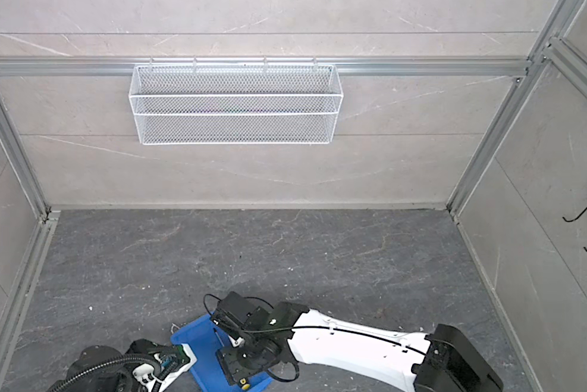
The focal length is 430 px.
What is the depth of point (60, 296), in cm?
105.0
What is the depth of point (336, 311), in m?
1.026
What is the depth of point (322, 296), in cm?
104.9
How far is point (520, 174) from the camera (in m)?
1.030
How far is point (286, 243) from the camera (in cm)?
116.1
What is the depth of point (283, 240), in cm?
116.5
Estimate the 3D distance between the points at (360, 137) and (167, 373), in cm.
79.6
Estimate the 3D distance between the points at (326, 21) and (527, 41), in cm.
43.3
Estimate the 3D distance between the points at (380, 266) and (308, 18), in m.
0.607
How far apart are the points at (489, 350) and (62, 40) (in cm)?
113.4
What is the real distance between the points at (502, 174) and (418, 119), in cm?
25.7
